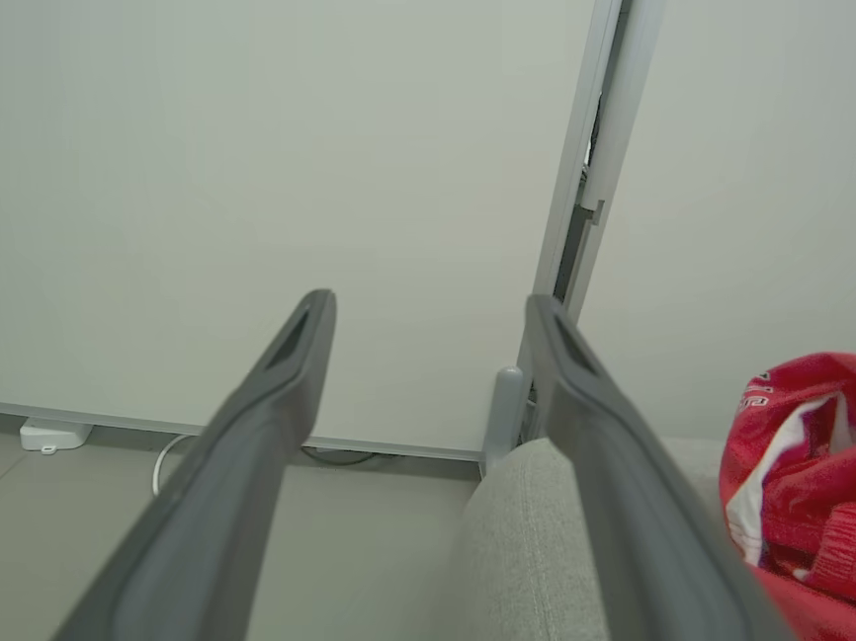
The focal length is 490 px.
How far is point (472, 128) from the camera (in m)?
0.591
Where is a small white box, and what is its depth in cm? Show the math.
Position in the image: (49, 435)
Edges: (20, 433), (84, 441)
Apparent span = √((84 - 20)² + (441 - 433)²) = 64 px
Real span ≈ 9.7 cm
Distance from the camera = focal length · real span / apparent span = 490 · 9.7 / 64 = 74.3 cm
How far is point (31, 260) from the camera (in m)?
0.648
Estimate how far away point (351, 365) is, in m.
0.715
